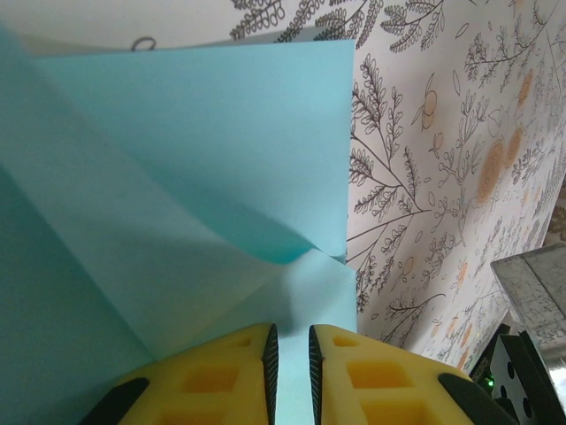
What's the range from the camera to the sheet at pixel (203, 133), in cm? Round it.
The sheet at pixel (203, 133) sits about 6 centimeters away.
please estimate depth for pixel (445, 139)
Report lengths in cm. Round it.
14 centimeters, roughly.
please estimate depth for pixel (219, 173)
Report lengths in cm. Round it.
It's 7 centimeters away.
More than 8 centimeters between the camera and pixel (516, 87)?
yep
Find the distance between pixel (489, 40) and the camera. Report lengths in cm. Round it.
15 centimeters.
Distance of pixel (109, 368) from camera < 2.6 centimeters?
nope
